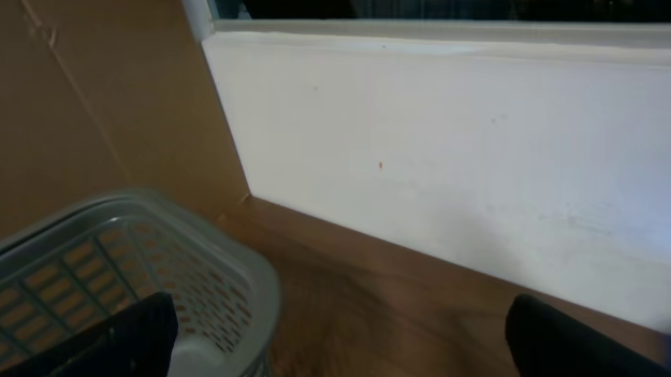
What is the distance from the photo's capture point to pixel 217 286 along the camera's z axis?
0.339m

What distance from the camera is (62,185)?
0.500 metres

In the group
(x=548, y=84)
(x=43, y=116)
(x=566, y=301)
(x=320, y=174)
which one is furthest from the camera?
(x=320, y=174)

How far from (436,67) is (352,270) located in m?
0.363

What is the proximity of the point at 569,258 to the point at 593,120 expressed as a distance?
209mm

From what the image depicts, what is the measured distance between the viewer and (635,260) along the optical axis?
436mm

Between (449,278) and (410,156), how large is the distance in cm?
22.0

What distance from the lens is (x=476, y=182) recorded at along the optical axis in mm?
495

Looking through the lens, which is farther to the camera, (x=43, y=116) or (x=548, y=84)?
(x=43, y=116)

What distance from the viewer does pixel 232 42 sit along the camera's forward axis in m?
0.591

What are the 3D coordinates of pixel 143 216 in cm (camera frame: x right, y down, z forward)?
(-21.1, 3.1, 38.2)

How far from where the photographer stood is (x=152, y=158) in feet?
1.982

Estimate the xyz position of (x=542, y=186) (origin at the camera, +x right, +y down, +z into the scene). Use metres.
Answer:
(0.268, -0.003, 0.447)

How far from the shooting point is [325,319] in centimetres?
54.7

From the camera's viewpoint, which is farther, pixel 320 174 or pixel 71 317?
pixel 320 174

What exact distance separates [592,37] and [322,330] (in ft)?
1.648

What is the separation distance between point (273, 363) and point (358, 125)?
377mm

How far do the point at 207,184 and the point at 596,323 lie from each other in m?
0.707

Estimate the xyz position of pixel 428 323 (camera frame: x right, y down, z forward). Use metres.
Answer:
(0.140, 0.203, 0.520)

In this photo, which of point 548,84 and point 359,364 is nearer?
point 548,84

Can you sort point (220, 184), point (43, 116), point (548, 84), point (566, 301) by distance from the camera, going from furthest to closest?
point (220, 184) → point (566, 301) → point (43, 116) → point (548, 84)

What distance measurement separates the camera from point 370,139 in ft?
1.813

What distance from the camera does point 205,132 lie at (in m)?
0.682
